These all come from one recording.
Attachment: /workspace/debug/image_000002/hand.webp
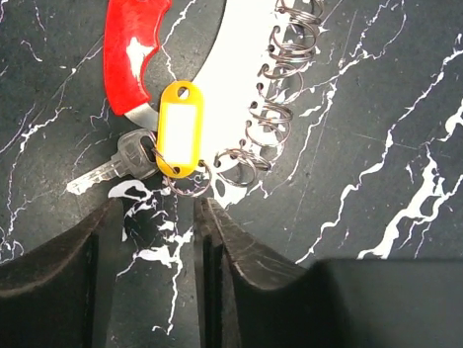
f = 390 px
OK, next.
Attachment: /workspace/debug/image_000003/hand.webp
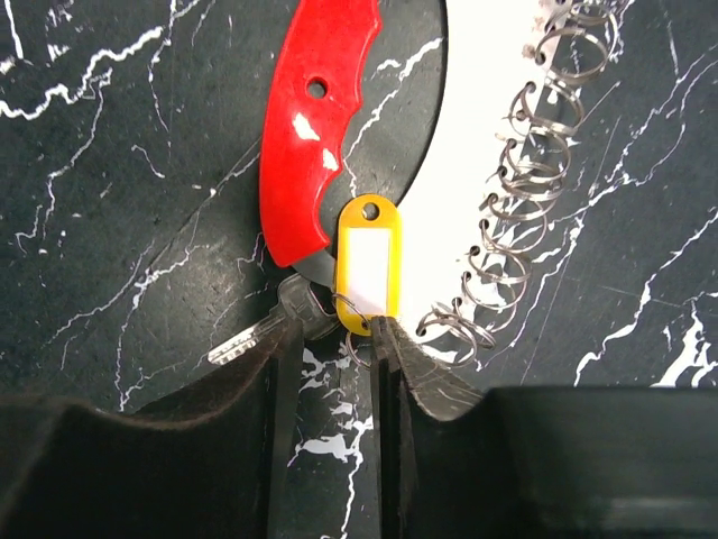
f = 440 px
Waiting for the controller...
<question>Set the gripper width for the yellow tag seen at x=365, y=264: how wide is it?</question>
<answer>0.9 in.</answer>
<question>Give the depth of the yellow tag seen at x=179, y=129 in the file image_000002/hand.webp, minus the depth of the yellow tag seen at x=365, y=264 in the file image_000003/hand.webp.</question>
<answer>1.5 in.</answer>
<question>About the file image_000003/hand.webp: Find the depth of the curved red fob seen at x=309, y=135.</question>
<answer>5.5 in.</answer>
